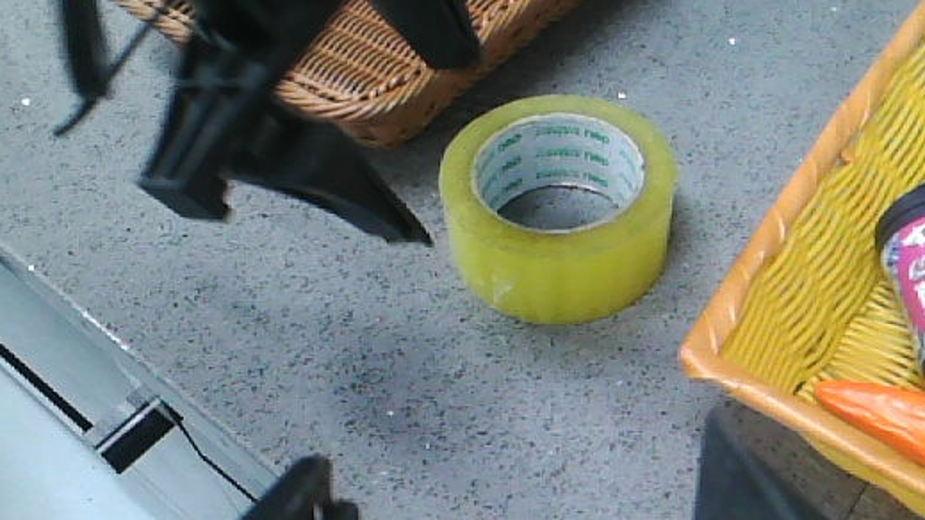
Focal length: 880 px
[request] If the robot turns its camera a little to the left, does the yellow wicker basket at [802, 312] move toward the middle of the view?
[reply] No
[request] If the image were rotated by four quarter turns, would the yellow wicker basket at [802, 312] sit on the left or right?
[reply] Right
